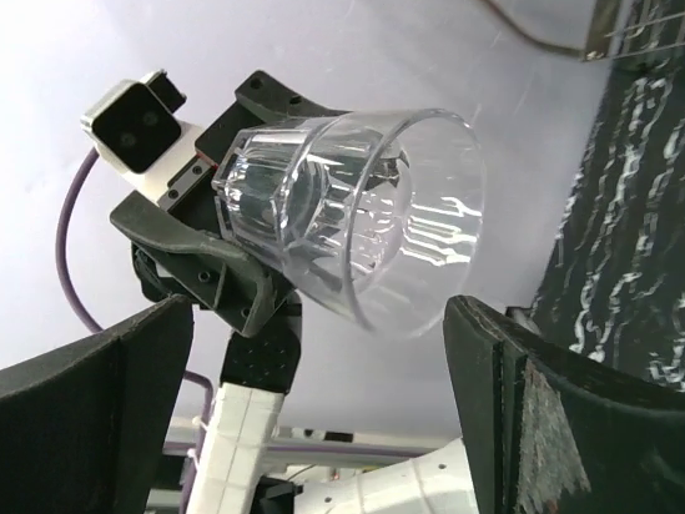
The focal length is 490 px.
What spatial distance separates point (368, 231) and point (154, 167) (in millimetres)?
173

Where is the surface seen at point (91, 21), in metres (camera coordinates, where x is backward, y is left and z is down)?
(-0.584, 0.303, -0.284)

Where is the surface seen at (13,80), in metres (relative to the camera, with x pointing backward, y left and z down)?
(-0.605, 0.412, -0.221)

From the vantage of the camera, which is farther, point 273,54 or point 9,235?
point 9,235

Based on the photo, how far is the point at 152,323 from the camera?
116 millimetres

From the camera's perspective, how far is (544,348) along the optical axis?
0.10 metres

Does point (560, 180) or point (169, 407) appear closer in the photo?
point (169, 407)

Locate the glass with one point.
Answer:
(357, 218)

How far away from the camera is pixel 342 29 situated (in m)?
0.60

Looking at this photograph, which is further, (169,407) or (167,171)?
(167,171)

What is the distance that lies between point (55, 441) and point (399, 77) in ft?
2.05

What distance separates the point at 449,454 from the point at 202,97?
512mm

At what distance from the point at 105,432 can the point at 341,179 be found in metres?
0.09

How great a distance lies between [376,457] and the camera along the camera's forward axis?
0.79 m

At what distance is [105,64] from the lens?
0.60 m

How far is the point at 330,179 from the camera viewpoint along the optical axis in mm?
153

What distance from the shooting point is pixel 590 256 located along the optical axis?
0.59 metres

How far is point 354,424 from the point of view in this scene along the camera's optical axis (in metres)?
0.84
